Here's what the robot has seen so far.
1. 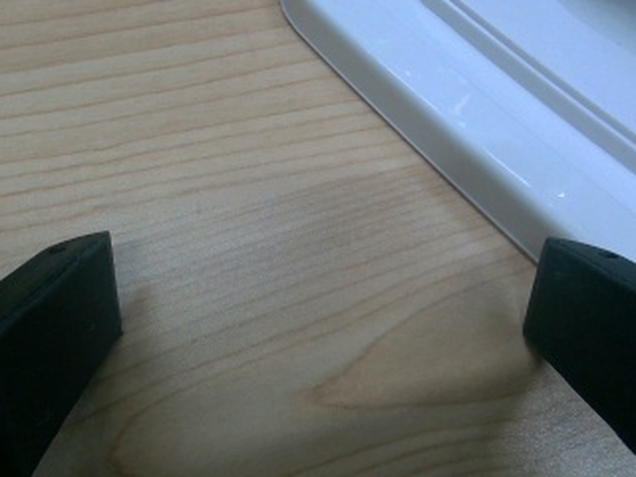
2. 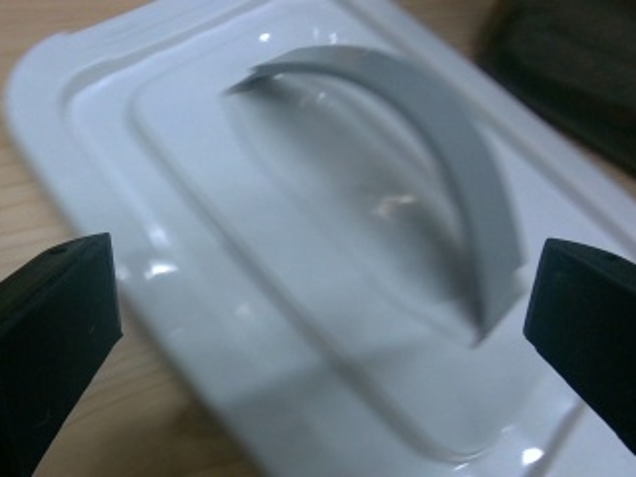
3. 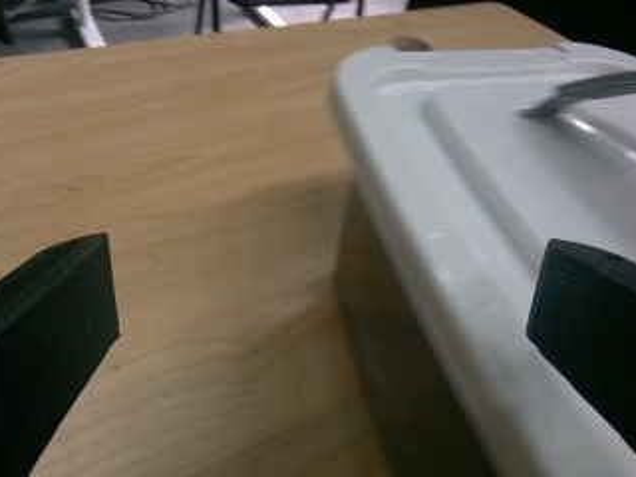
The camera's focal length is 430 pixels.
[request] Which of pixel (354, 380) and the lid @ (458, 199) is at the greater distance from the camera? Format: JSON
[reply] {"answer": "pixel (354, 380)"}
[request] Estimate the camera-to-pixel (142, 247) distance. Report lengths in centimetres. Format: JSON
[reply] {"answer_cm": 27.0}
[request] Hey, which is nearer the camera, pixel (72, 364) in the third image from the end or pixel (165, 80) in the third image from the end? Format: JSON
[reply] {"answer": "pixel (72, 364) in the third image from the end"}
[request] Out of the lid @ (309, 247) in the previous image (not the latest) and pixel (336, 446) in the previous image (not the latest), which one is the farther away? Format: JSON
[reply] {"answer": "lid @ (309, 247) in the previous image (not the latest)"}
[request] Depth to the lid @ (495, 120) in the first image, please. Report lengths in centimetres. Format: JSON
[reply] {"answer_cm": 12.2}
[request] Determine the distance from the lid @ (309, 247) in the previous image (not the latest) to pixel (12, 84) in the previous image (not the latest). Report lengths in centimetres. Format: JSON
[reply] {"answer_cm": 12.1}
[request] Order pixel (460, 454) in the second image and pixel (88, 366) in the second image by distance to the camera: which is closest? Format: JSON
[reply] {"answer": "pixel (88, 366) in the second image"}
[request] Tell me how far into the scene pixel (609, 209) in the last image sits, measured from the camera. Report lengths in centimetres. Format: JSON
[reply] {"answer_cm": 17.0}
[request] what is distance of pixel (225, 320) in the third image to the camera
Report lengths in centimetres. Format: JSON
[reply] {"answer_cm": 24.7}
